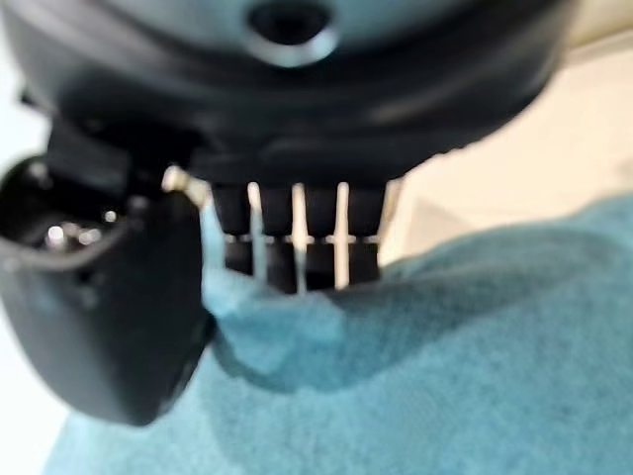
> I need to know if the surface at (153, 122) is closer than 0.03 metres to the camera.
No
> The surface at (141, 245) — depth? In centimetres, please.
Approximately 6.5 centimetres
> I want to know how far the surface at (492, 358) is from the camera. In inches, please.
Approximately 3.4 inches
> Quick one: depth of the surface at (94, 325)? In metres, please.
Approximately 0.061 metres
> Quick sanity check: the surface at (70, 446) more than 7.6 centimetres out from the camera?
Yes
